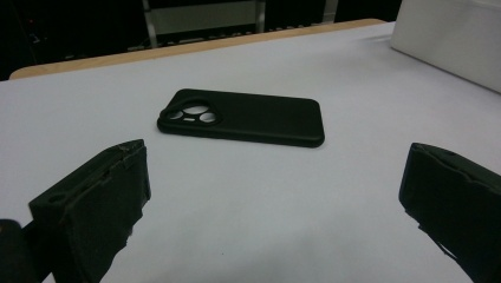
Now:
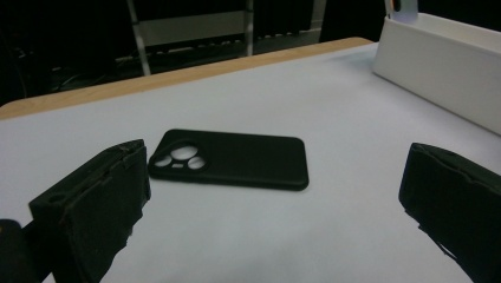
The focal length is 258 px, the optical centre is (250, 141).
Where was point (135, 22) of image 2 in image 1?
[147, 10]
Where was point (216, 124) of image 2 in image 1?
[228, 87]
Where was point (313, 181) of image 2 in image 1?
[329, 138]
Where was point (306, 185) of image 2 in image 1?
[322, 142]
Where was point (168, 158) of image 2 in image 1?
[179, 113]
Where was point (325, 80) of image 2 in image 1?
[340, 53]
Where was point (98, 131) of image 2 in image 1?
[109, 91]
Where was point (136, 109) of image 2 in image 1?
[147, 72]
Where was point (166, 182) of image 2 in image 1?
[176, 136]
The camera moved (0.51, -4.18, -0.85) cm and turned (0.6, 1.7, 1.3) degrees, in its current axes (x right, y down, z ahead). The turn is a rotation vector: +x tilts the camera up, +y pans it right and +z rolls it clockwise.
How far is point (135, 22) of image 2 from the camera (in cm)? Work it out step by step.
In image 1: (147, 10)
Lens distortion: small
Corrected for the turn = (147, 10) rotated by (-0.6, -1.7, -1.3) degrees = (136, 14)
Parallax in y = 14 - 22 = -8 px, too small to triangulate
Estimated depth: about 143.8 cm
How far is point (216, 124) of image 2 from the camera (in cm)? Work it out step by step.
In image 1: (228, 87)
Lens distortion: small
Corrected for the turn = (228, 87) rotated by (-0.6, -1.7, -1.3) degrees = (219, 90)
Parallax in y = 90 - 124 = -34 px
Pixels from centre = 90 - 141 = -51 px
Depth = (focal length * move down - pixels from centre * move ahead) / parallax = (258 * (-4.18) - (-51) * (-0.85)) / (-34) = (-1078.44 - 43.35) / (-34) = -1121.79 / (-34) = 33.0 cm
